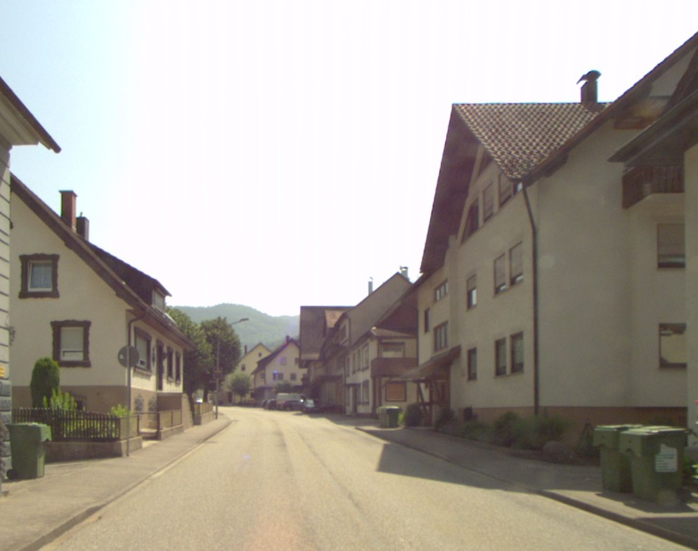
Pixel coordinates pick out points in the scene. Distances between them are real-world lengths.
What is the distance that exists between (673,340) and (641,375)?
5151mm

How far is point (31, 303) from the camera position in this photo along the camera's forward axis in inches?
741

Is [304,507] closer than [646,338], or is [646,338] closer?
[304,507]

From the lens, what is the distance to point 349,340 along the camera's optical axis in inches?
2138

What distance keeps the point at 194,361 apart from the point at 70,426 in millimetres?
34449

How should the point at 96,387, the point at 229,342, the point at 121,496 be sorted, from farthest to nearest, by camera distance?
1. the point at 229,342
2. the point at 96,387
3. the point at 121,496

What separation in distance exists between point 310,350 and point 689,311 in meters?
66.3

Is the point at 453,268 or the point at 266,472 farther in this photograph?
the point at 453,268

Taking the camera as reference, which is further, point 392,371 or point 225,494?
point 392,371

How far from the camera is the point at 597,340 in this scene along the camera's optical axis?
1731 cm

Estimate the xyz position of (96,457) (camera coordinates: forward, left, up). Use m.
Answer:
(13.35, 6.61, -4.64)

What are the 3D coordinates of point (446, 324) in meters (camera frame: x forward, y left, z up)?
(25.74, -4.09, -2.26)

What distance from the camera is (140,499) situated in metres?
8.64

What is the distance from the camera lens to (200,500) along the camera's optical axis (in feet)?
28.3

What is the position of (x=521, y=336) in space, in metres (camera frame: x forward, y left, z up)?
(18.68, -5.23, -2.03)

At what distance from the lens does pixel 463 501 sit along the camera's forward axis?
9038 millimetres

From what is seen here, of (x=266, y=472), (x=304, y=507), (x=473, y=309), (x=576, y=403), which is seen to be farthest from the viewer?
(x=473, y=309)

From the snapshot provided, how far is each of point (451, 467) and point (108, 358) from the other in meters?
12.2

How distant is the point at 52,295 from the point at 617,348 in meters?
18.1

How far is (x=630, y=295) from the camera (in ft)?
58.1

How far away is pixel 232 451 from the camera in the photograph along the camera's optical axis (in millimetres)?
16882

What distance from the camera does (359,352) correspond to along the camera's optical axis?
45.4 m

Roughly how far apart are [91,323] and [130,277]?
5296 millimetres
